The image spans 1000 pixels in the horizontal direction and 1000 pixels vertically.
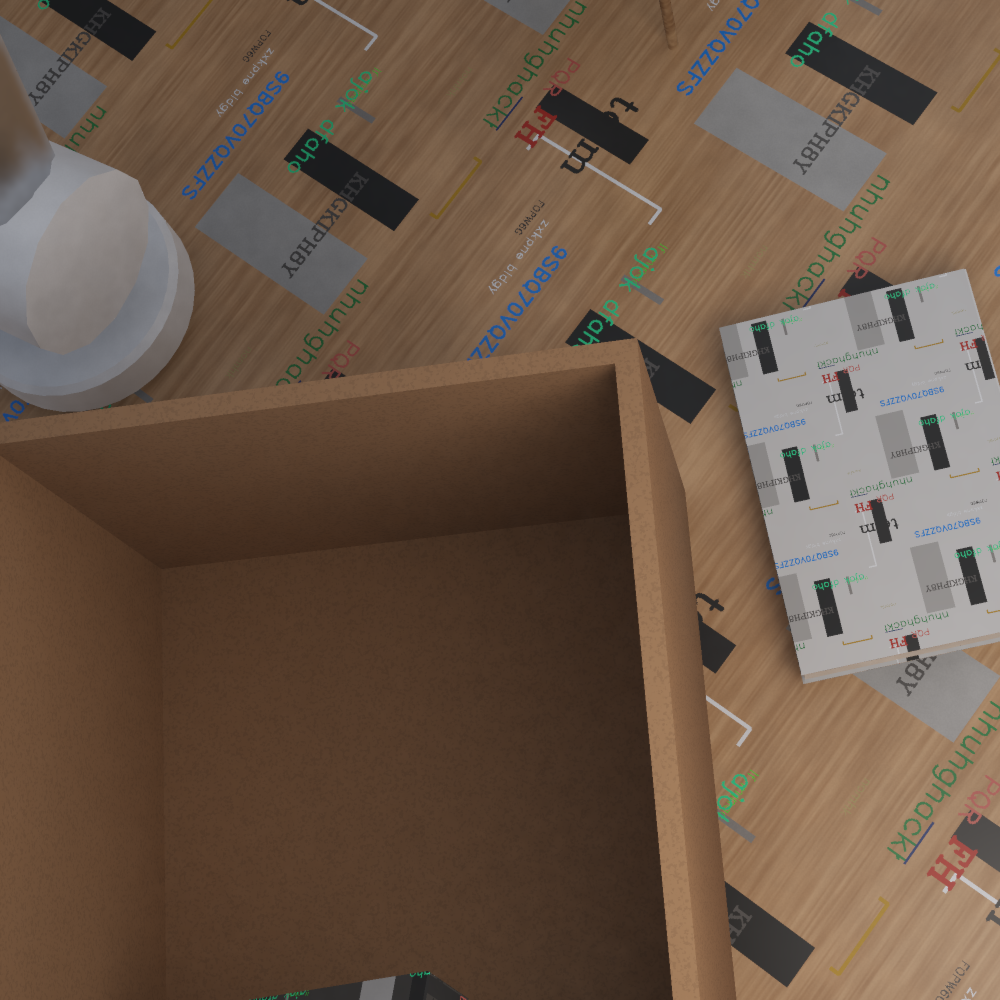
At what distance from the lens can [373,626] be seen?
993 mm

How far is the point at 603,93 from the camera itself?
41.83 inches

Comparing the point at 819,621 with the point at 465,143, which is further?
the point at 465,143

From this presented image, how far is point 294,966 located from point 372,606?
0.624ft

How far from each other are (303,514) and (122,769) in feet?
0.513

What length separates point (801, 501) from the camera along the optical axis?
0.949 meters

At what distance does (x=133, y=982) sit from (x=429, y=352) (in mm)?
369

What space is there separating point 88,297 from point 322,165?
0.582 feet

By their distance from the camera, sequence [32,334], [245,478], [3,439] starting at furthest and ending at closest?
[32,334] → [245,478] → [3,439]

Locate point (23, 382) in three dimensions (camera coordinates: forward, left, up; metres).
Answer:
(1.039, 0.265, 0.065)

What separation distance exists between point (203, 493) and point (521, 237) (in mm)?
255

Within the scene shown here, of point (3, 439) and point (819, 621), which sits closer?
point (3, 439)

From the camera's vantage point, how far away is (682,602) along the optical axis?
0.863 m

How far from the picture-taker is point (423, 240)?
1057mm

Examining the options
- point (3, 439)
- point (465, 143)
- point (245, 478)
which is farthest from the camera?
point (465, 143)

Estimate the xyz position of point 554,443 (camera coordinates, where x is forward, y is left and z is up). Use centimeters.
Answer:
(86.9, -2.5, 2.6)

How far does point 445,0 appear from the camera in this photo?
109.9 cm

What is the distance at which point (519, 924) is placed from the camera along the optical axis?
0.934 m

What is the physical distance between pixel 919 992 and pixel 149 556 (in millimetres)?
453

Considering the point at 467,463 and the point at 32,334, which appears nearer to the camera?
the point at 467,463

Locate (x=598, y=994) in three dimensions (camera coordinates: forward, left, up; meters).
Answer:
(0.917, -0.048, -0.243)

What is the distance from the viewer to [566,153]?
41.57 inches

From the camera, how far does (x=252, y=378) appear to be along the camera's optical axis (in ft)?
3.452
